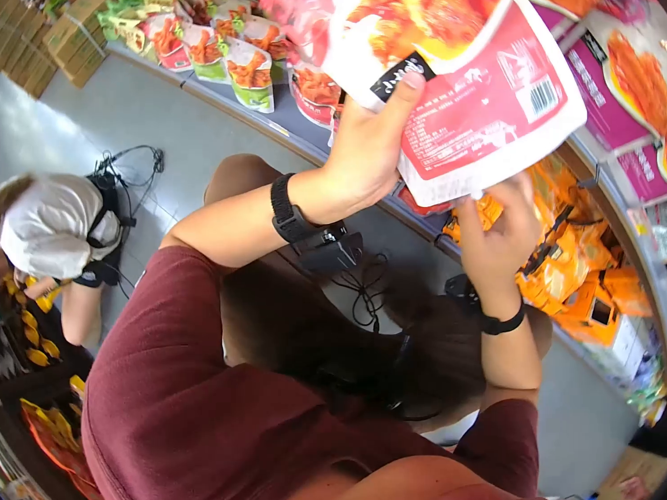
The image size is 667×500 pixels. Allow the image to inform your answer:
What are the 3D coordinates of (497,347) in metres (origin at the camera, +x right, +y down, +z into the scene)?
(0.206, 0.127, 0.287)

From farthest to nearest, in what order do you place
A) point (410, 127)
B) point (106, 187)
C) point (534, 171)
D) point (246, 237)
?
point (106, 187), point (534, 171), point (246, 237), point (410, 127)

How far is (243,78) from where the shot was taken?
59.9 centimetres

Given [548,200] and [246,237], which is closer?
[246,237]

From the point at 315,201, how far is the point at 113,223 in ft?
2.97

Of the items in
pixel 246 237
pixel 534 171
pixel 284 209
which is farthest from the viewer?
pixel 534 171

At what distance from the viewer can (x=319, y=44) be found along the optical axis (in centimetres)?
17.5

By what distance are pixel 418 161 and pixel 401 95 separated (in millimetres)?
57

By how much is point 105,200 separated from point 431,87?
3.403 feet

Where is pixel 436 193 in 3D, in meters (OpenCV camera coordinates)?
(0.088, -0.046, 0.218)

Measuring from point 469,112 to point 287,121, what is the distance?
657 millimetres

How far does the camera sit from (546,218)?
22.09 inches

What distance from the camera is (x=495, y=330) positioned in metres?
0.27

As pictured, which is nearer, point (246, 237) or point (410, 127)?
point (410, 127)

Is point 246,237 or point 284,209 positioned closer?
point 284,209

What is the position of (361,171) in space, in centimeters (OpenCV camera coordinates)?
(2.1, -5.9, 20.0)

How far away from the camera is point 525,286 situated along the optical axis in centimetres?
69.1

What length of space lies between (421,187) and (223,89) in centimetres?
80.6

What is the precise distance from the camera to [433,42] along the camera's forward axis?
0.14 metres

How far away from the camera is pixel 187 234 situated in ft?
0.94

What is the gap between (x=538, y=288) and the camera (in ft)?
2.16

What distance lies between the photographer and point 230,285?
38.0 cm

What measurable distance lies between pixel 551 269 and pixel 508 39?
2.330 ft
